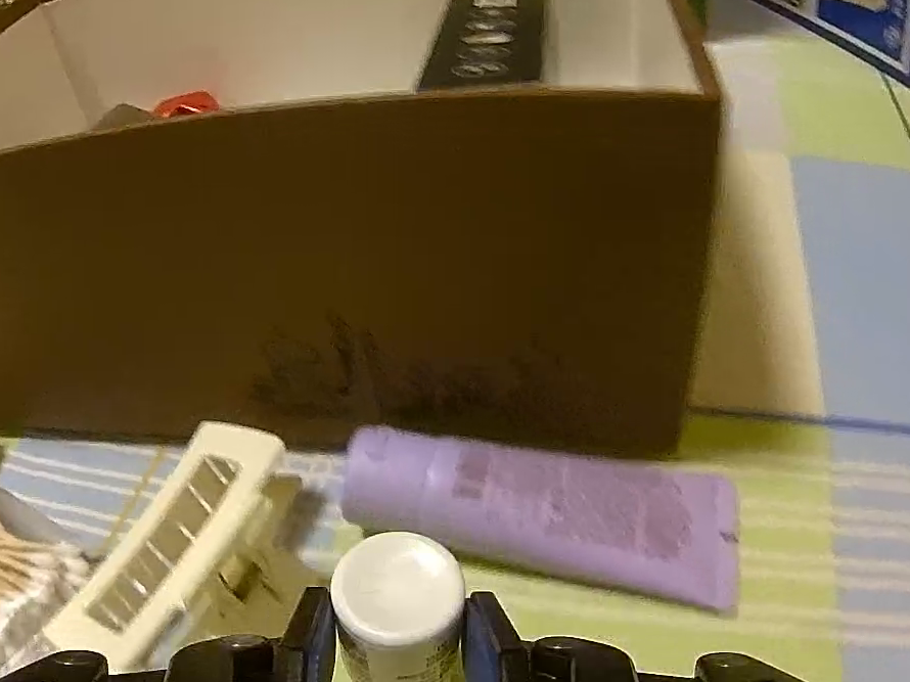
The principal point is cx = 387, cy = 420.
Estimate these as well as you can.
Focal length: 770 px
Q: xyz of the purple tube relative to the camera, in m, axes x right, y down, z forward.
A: 0.066, 0.027, 0.195
